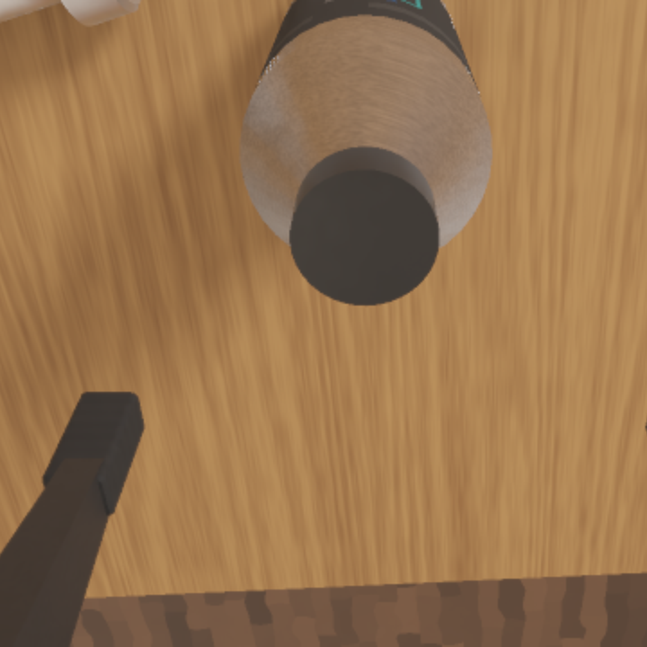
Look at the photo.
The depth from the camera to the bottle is 180 millimetres.
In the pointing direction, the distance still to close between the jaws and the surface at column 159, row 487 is 198 millimetres.
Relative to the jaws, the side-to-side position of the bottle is 6 millimetres left.
